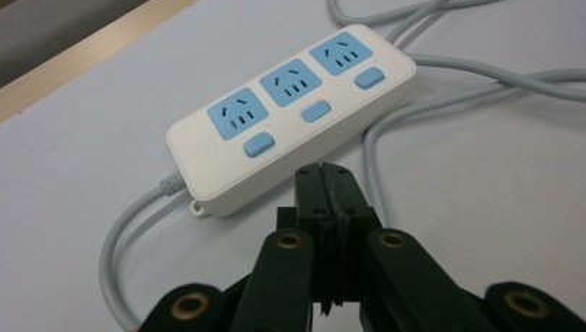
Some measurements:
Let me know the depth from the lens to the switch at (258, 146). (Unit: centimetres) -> 19 cm
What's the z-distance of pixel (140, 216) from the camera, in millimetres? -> 221 mm
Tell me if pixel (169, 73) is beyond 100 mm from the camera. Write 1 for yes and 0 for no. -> 1
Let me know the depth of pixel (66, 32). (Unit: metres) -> 1.64 m
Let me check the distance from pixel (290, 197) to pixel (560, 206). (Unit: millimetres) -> 157 mm
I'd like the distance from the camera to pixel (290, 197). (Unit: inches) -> 8 in
